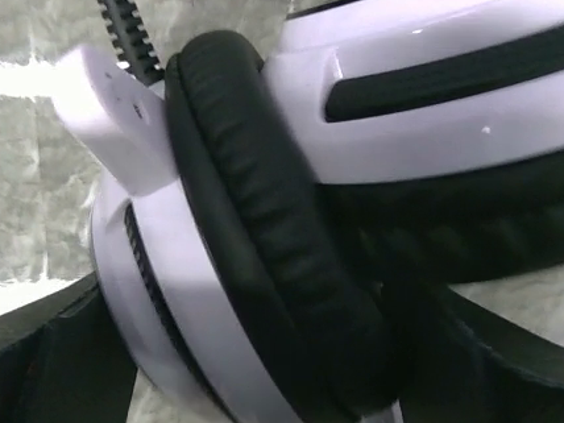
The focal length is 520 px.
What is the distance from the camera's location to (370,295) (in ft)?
0.329

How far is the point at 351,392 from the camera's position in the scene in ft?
0.322

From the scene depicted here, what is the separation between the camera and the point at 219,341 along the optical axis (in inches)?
3.81

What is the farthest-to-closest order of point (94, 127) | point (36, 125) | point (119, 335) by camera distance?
point (36, 125)
point (119, 335)
point (94, 127)

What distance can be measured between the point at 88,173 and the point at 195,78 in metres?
0.087

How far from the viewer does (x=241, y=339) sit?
0.096m

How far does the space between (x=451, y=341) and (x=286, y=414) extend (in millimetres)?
36

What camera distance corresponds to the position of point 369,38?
0.330ft

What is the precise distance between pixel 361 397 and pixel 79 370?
53 mm

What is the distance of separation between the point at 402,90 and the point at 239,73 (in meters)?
0.033

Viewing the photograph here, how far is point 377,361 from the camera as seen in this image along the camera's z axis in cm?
9.9

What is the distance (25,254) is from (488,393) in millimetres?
160

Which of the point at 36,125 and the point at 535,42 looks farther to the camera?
the point at 36,125

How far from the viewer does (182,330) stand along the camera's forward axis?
98mm

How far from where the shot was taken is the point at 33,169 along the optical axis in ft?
0.568

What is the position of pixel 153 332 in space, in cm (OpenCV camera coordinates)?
(-2.5, 2.4, 10.3)

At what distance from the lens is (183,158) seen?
99 millimetres

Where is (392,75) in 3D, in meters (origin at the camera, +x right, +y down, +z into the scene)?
(0.021, -0.026, 0.097)

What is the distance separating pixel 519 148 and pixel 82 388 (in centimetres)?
9.0

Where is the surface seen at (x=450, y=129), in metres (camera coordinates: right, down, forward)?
(0.030, -0.015, 0.091)

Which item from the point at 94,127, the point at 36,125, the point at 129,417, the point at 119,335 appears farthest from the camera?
the point at 129,417
